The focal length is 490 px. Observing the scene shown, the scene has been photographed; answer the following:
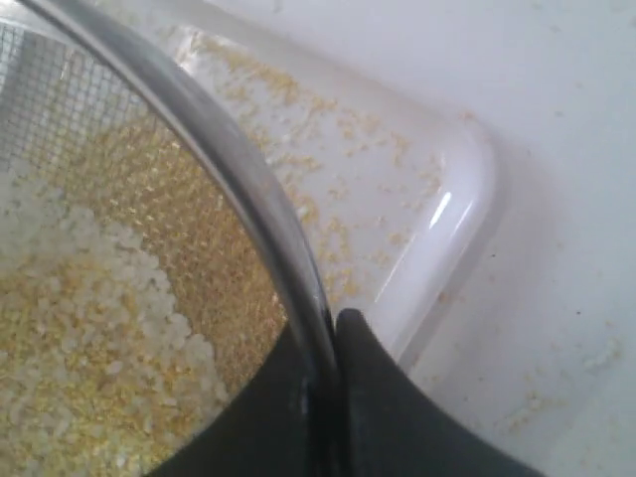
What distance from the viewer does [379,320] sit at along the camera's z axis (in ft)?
0.597

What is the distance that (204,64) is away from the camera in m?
0.183

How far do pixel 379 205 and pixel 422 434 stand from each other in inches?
4.61

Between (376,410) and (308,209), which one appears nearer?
(376,410)

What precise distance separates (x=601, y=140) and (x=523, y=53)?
4.0 centimetres

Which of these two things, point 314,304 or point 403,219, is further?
point 403,219

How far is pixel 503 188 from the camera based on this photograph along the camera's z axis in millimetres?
172

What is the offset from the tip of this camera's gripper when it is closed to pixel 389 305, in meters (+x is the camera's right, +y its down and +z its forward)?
(0.025, -0.002, 0.061)

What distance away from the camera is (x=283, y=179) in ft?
0.600

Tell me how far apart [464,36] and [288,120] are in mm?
68

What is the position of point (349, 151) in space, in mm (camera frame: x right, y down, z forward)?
(12, -24, 178)

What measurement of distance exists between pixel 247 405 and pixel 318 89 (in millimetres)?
127

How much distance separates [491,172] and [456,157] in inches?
0.51

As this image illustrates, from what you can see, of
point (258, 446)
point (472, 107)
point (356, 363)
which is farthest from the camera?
point (472, 107)

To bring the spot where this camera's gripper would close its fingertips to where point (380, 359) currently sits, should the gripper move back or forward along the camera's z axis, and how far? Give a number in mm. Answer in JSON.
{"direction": "back", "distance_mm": 29}

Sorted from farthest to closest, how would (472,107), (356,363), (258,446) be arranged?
1. (472,107)
2. (356,363)
3. (258,446)

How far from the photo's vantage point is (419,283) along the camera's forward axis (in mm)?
179

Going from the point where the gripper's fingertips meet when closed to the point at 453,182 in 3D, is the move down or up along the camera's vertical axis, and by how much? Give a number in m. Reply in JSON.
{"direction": "up", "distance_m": 0.047}

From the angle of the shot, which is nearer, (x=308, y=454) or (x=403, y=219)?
(x=308, y=454)

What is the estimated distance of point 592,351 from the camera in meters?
0.174

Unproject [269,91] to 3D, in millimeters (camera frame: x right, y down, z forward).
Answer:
(-17, -47, 181)

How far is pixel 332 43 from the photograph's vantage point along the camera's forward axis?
0.178 metres

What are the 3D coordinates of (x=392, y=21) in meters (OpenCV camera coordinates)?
(0.027, -0.070, 0.174)

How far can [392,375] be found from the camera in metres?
0.085

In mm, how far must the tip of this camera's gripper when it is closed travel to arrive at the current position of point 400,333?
69

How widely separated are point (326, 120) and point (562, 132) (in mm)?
81

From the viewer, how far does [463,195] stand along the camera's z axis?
0.173 m
